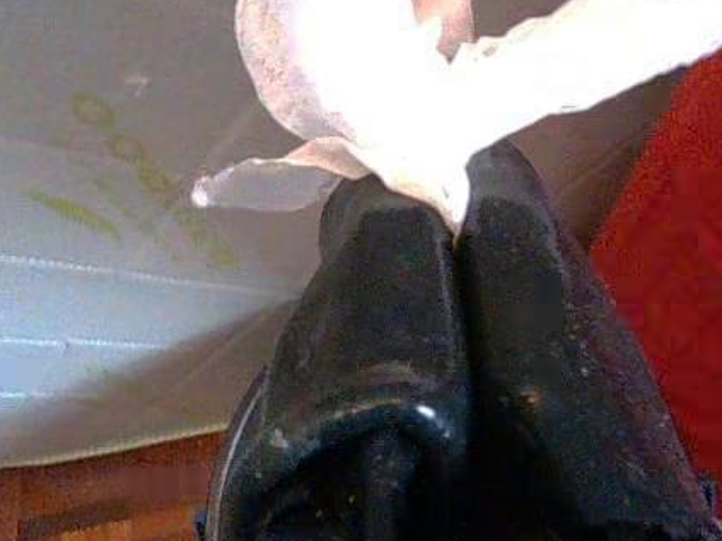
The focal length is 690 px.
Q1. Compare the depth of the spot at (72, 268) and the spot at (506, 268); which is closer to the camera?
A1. the spot at (506, 268)

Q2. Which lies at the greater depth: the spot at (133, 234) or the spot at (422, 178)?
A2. the spot at (133, 234)

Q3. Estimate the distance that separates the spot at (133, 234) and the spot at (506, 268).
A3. 13.8 in

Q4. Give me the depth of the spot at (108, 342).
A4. 20.1 in

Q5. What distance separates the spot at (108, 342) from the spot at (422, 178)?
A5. 18.9 in

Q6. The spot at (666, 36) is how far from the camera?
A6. 2.7 in

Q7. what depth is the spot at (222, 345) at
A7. 21.7 in

